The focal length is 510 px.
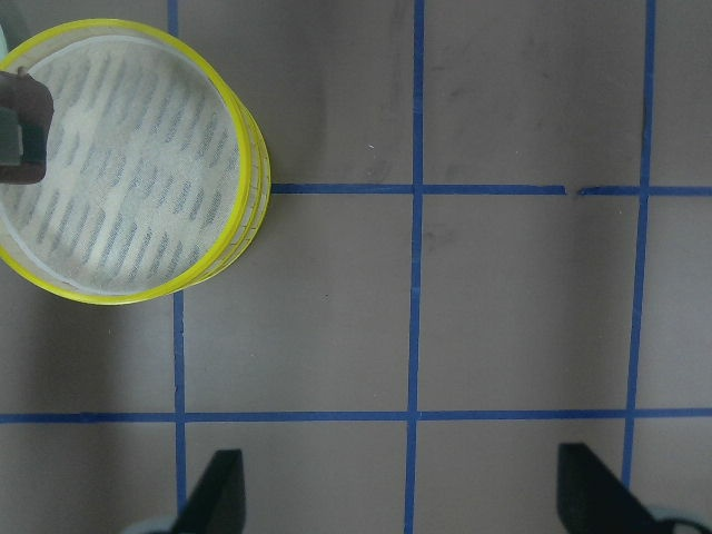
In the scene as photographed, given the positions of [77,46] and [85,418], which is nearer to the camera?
[77,46]

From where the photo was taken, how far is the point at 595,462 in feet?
0.430

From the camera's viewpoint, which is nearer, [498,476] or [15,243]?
[15,243]

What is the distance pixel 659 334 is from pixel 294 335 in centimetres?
38.6

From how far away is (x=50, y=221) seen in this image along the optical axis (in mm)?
430

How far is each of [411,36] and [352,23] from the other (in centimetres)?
5.9

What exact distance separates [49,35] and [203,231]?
0.600 ft

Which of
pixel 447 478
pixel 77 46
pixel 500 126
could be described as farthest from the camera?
pixel 447 478

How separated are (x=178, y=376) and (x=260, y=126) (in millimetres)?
270

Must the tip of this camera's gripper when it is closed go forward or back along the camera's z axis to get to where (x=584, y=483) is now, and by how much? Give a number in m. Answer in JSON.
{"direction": "back", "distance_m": 0.032}

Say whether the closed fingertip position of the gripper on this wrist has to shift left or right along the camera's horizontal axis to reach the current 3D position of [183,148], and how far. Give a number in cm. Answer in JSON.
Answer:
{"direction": "left", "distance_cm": 16.0}

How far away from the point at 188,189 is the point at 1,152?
0.170 metres

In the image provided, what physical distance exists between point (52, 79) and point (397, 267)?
1.134ft

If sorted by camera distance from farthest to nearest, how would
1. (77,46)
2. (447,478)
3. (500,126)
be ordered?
(447,478)
(500,126)
(77,46)

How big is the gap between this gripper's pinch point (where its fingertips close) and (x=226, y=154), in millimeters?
332

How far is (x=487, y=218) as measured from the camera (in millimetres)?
528

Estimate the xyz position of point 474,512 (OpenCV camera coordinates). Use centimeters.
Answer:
(12.1, 27.0, 55.7)

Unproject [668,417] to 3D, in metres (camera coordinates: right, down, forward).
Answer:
(0.331, 0.167, 0.554)

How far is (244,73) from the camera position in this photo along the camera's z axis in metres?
0.506

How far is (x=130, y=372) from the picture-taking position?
53.1cm

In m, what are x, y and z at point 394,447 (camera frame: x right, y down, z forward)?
(0.034, 0.196, 0.547)

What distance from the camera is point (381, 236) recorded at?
1.726 ft

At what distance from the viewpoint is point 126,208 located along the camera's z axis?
430mm

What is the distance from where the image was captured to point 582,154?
52.4cm

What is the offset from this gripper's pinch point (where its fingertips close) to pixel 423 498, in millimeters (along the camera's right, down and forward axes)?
(55, 194, 394)

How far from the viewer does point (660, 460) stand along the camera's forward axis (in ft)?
1.832

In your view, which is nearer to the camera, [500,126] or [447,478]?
[500,126]
